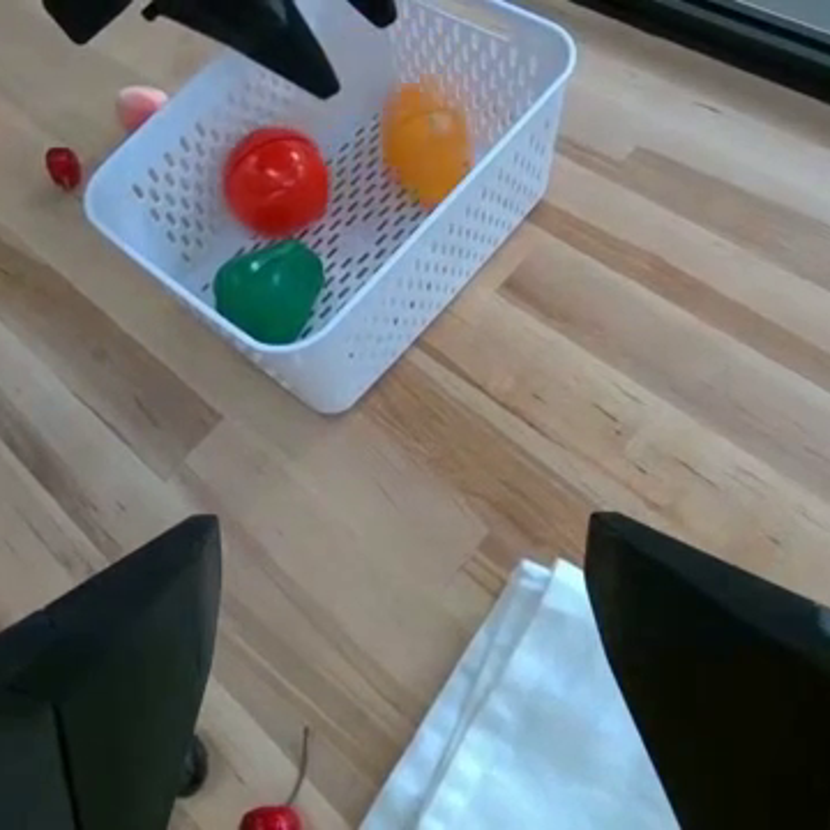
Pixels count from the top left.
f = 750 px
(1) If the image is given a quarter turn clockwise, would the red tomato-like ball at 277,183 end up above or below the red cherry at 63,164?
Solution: below
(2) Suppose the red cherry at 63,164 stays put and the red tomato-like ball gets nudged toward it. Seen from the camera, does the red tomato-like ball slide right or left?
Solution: left
